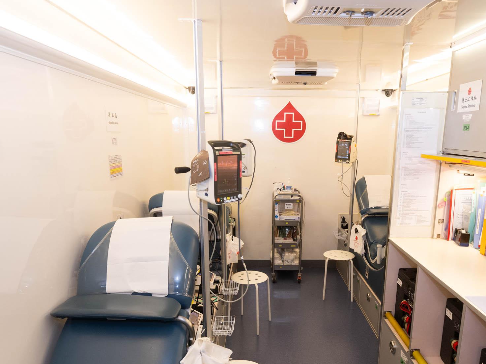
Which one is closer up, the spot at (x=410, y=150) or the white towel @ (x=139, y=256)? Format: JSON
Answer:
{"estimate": "white towel @ (x=139, y=256)"}
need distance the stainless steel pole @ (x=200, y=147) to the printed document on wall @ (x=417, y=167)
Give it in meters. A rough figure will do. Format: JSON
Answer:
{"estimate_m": 1.1}
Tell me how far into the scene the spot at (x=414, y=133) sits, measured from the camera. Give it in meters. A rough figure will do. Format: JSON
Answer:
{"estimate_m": 2.1}
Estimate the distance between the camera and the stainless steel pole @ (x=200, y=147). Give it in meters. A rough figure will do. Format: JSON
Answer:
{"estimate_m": 2.0}
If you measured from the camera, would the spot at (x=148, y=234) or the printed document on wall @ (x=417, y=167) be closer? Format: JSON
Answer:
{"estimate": "spot at (x=148, y=234)"}
